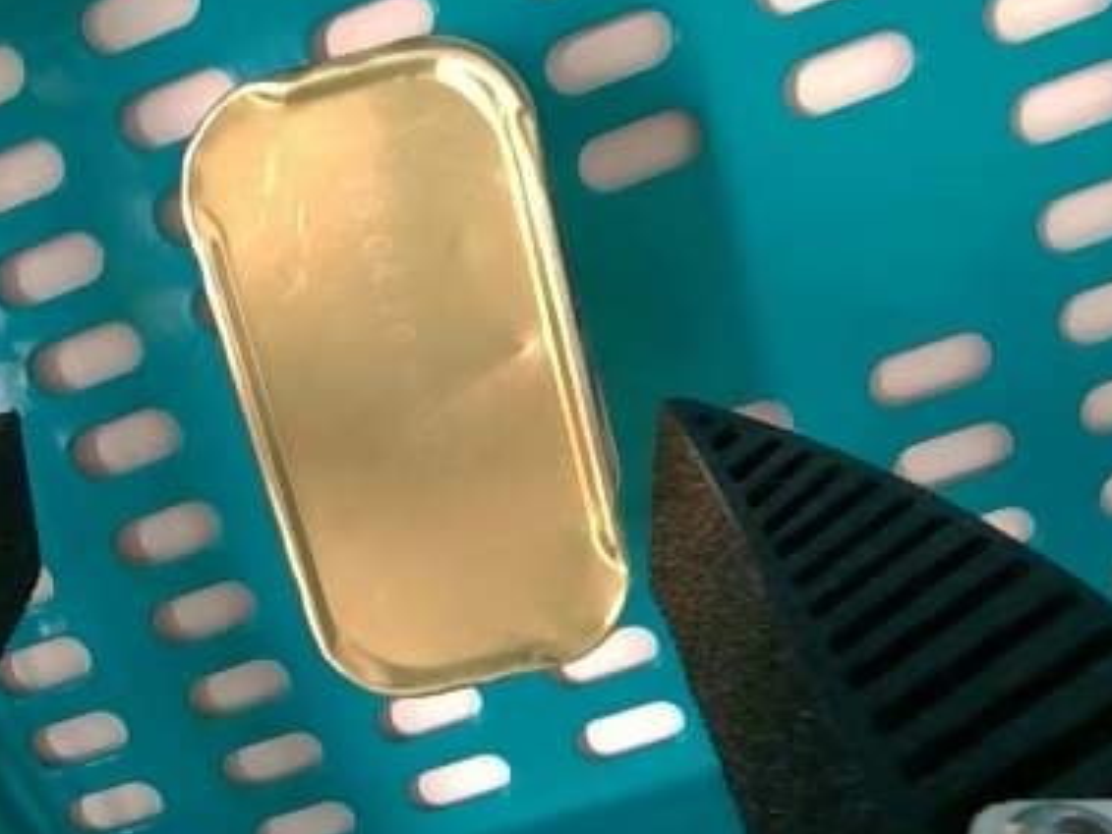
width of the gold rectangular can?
51 millimetres
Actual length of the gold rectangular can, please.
94 millimetres
